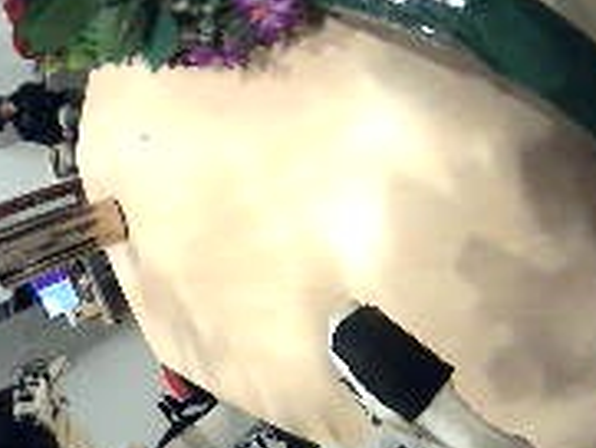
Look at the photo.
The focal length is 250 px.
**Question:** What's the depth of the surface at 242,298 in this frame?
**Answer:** 27.5 centimeters

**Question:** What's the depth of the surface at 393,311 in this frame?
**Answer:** 16.8 centimeters

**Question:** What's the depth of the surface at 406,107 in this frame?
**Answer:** 12.8 centimeters

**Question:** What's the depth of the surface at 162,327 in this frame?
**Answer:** 52.3 centimeters

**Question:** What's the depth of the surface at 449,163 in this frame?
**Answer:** 12.4 centimeters

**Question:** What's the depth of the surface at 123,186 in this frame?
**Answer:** 41.5 centimeters

